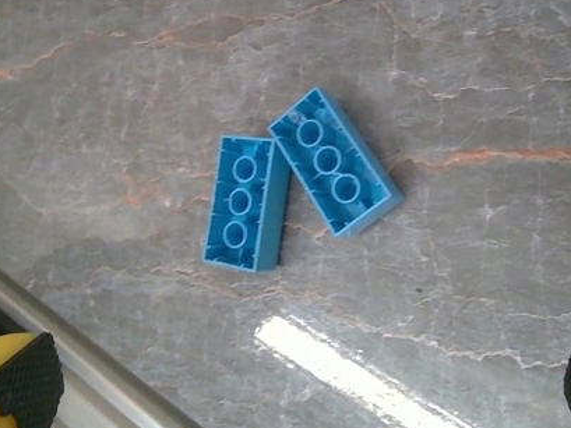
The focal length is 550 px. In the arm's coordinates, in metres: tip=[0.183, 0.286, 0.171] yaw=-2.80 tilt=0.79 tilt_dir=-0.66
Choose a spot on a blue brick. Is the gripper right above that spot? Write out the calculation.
Blue brick: at (342, 176)
Going straight down, the gripper lands at: (489, 299)
Gap right in the image: about -0.055 m
Gap up in the image: about 0.054 m
Image right, in the arm's axes = (cos(yaw), sin(yaw)) = (cos(-2.80), sin(-2.80)) = (-0.942, -0.335)
Image up, in the arm's axes = (-sin(yaw), cos(yaw)) = (0.335, -0.942)
Move = gap right * image right + gap up * image up = -0.055 * (-0.942, -0.335) + 0.054 * (0.335, -0.942) = (0.070, -0.032) m
Target = tip + move = (0.183, 0.286) + (0.070, -0.032) = (0.253, 0.254) m
Length of the move = sqrt(0.070^2 + (-0.032)^2) = 0.077 m
Lined up (within 0.02 m)? 0.077 >= 0.02, so no
